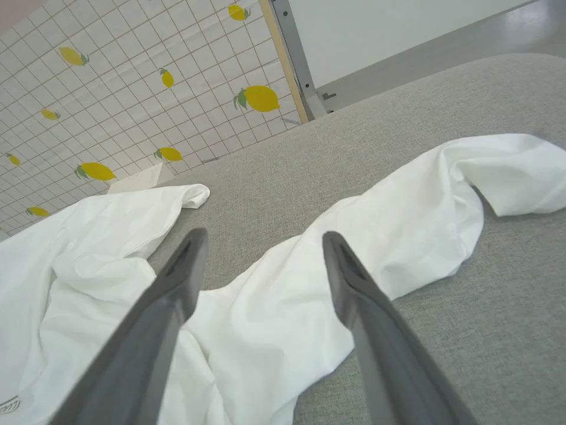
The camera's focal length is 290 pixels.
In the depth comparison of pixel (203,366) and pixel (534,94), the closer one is pixel (203,366).
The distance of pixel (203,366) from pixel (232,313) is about 3.7 centimetres.
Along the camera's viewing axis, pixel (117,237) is 31.6 centimetres out.
